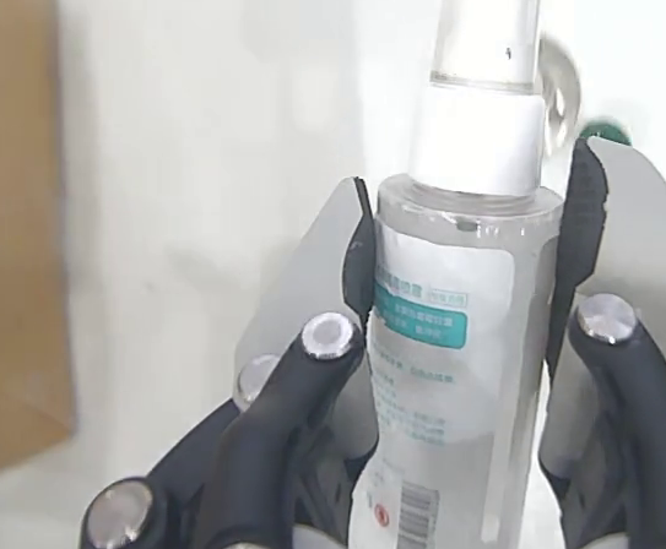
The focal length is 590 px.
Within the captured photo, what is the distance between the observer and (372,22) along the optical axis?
0.246m

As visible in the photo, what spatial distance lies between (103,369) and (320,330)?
0.254 m

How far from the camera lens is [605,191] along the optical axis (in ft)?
0.315

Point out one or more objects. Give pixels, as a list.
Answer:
- clear spray bottle (477, 120)

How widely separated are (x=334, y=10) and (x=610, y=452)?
0.229 m

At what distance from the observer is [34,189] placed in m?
0.306

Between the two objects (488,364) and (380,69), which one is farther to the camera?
(380,69)

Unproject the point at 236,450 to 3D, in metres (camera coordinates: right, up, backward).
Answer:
(-0.012, -0.021, -0.079)

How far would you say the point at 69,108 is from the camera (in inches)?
12.27

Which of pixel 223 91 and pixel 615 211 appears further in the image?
pixel 223 91

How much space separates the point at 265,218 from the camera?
0.276m

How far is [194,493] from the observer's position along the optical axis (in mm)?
84

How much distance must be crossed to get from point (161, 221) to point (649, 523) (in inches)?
10.55

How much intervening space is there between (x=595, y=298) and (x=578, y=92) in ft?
0.523

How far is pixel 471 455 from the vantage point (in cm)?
11.4

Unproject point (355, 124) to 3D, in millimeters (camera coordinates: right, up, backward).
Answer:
(6, 64, -255)

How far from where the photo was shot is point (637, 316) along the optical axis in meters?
0.087

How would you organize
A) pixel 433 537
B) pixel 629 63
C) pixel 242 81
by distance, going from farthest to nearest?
pixel 242 81 → pixel 629 63 → pixel 433 537
